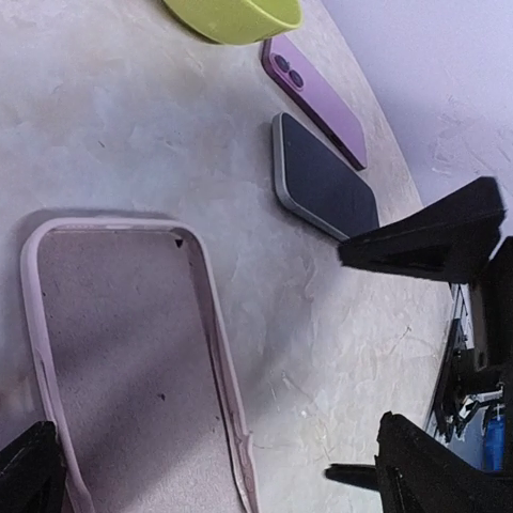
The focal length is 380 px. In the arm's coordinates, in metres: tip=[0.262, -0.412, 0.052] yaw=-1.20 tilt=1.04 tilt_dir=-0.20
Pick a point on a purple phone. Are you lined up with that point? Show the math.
Purple phone: pixel (314, 91)
Going straight down, the gripper lands at: (140, 431)
Offset right in the image: about 0.149 m
Offset up in the image: about 0.251 m
Image right, in the arm's axes = (cos(yaw), sin(yaw)) = (cos(-1.20), sin(-1.20)) = (0.362, -0.932)
Image up, in the arm's axes = (-sin(yaw), cos(yaw)) = (0.932, 0.362)
Move = offset right * image right + offset up * image up = 0.149 * (0.362, -0.932) + 0.251 * (0.932, 0.362) = (0.288, -0.048) m
Goal = tip + move = (0.262, -0.412) + (0.288, -0.048) = (0.550, -0.460) m
Distance to move = sqrt(0.288^2 + (-0.048)^2) = 0.292 m
Lined up (within 0.02 m)? 0.292 >= 0.02, so no
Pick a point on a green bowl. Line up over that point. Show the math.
Green bowl: pixel (234, 16)
Going straight down, the gripper lands at: (140, 431)
Offset right in the image: about 0.020 m
Offset up in the image: about 0.199 m
Image right, in the arm's axes = (cos(yaw), sin(yaw)) = (cos(-1.20), sin(-1.20)) = (0.362, -0.932)
Image up, in the arm's axes = (-sin(yaw), cos(yaw)) = (0.932, 0.362)
Move = offset right * image right + offset up * image up = 0.020 * (0.362, -0.932) + 0.199 * (0.932, 0.362) = (0.193, 0.053) m
Goal = tip + move = (0.262, -0.412) + (0.193, 0.053) = (0.455, -0.359) m
Distance to move = sqrt(0.193^2 + 0.053^2) = 0.200 m
Lined up before the move (within 0.02 m)? 0.200 >= 0.02, so no
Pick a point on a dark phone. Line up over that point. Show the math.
Dark phone: pixel (326, 176)
Going straight down, the gripper lands at: (140, 431)
Offset right in the image: about 0.137 m
Offset up in the image: about 0.157 m
Image right, in the arm's axes = (cos(yaw), sin(yaw)) = (cos(-1.20), sin(-1.20)) = (0.362, -0.932)
Image up, in the arm's axes = (-sin(yaw), cos(yaw)) = (0.932, 0.362)
Move = offset right * image right + offset up * image up = 0.137 * (0.362, -0.932) + 0.157 * (0.932, 0.362) = (0.196, -0.071) m
Goal = tip + move = (0.262, -0.412) + (0.196, -0.071) = (0.458, -0.483) m
Distance to move = sqrt(0.196^2 + (-0.071)^2) = 0.208 m
Lined up before the move (within 0.02 m)? 0.208 >= 0.02, so no
